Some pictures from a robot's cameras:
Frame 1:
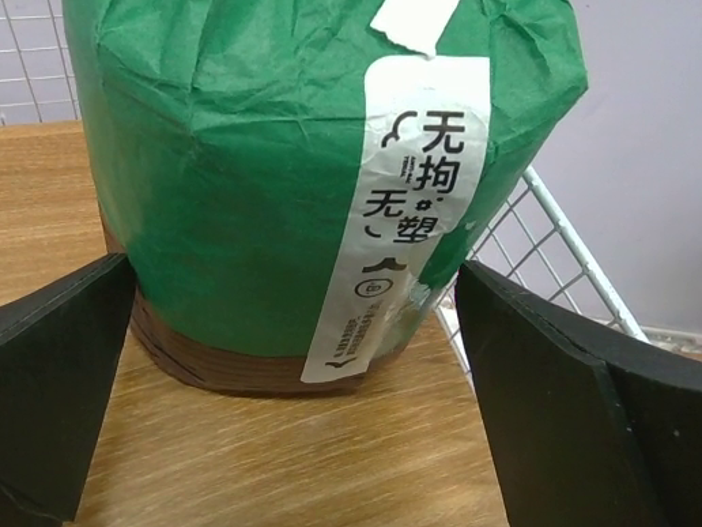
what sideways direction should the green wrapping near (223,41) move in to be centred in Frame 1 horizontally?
Right.
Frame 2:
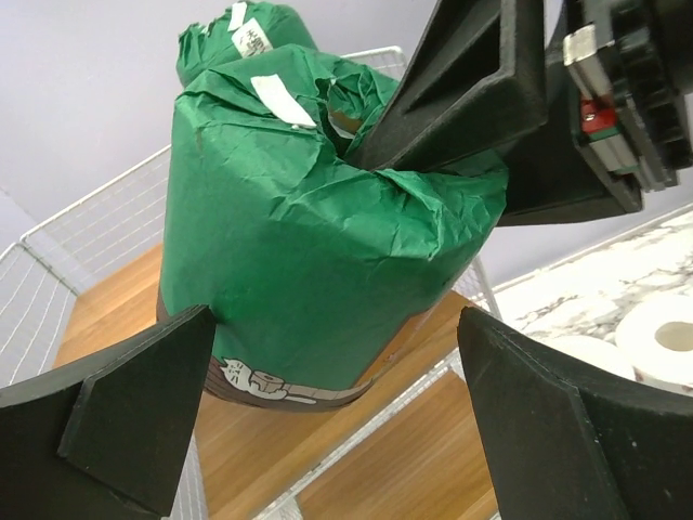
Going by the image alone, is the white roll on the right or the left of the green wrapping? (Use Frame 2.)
Right.
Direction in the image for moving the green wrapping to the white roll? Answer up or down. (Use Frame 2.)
Down.
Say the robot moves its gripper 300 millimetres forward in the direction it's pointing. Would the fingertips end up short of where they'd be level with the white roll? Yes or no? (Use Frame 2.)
No.
